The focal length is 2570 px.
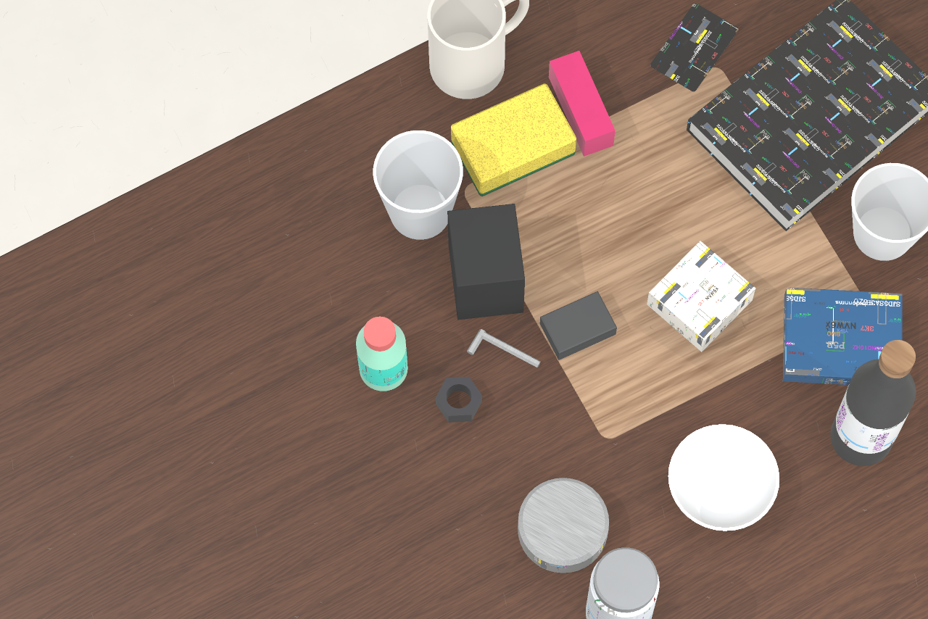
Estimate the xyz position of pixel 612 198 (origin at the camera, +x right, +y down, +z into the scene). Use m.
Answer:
(0.148, -0.110, 2.544)

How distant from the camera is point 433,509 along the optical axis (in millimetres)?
2435

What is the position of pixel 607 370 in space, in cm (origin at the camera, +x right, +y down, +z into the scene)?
(13.9, 5.9, 248.1)

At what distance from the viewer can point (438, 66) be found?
8.345 ft

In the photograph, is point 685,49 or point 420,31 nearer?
point 685,49

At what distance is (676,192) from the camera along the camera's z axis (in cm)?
254.6

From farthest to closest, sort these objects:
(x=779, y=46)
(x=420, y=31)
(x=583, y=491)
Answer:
1. (x=420, y=31)
2. (x=779, y=46)
3. (x=583, y=491)

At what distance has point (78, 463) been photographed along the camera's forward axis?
2.45 metres

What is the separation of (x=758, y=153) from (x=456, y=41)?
0.33 meters

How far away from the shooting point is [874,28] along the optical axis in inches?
101.49

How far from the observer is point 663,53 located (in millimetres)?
2599

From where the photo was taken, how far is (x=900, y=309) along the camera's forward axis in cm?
247.7

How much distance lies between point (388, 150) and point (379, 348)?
8.08 inches

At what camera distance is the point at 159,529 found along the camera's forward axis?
2.43 meters

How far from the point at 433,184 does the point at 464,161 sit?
0.04 metres

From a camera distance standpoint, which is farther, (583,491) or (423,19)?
(423,19)

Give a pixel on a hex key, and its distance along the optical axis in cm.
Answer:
(501, 345), 248.6 cm

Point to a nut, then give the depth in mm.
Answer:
[457,386], 2464 mm

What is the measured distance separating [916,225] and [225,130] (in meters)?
1.29
